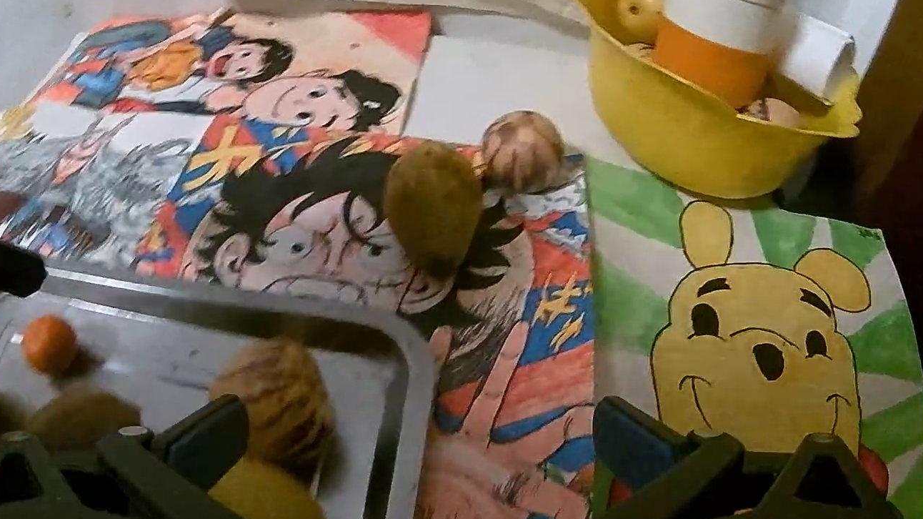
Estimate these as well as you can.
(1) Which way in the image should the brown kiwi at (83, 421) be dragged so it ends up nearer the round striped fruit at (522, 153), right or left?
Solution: Right
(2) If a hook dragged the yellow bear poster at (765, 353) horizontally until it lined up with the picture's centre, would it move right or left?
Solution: Left
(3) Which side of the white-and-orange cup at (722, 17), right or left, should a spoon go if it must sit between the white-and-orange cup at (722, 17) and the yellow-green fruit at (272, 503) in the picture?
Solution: Left
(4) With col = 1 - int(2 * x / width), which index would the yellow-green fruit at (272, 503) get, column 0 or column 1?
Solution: Column 1
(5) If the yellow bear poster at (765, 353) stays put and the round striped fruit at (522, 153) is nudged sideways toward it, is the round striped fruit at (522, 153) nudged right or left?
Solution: Right
